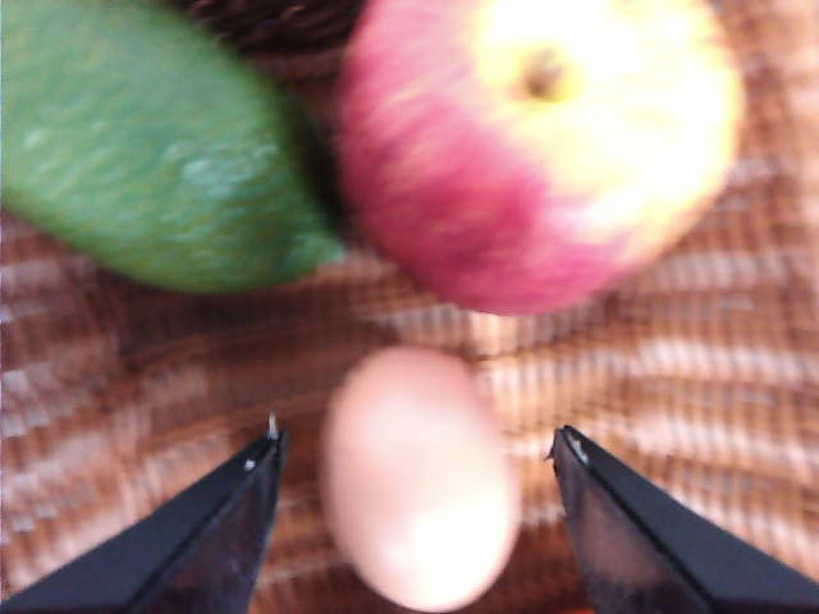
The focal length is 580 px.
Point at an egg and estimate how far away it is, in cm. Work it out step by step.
Location: (419, 485)
Endpoints: (325, 510), (504, 451)
Apparent size = √((504 - 325)² + (510 - 451)²) = 188 px
True size ≈ 4.3 cm
Distance from the camera = focal length · true size / apparent size = 580 · 4.3 / 188 = 13.3 cm
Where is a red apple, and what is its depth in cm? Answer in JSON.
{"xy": [532, 143], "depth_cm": 8.7}
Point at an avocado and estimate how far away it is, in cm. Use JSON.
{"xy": [155, 154], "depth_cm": 10.0}
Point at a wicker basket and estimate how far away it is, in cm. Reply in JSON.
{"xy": [135, 384], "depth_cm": 15.1}
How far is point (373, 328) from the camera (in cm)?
15.8
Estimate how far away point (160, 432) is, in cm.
15.3
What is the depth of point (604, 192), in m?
0.089
